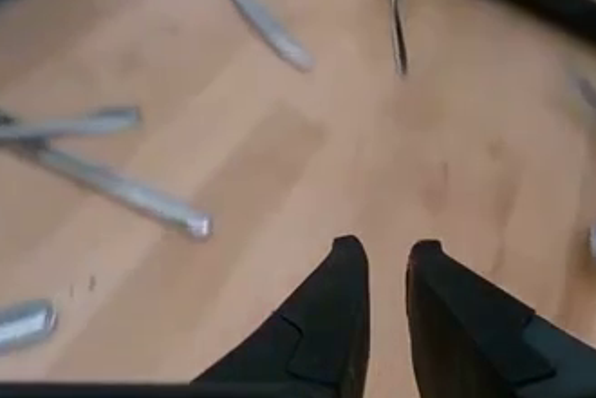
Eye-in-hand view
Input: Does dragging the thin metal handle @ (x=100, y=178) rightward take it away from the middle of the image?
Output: no
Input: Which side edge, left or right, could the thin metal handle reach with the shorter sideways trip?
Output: left
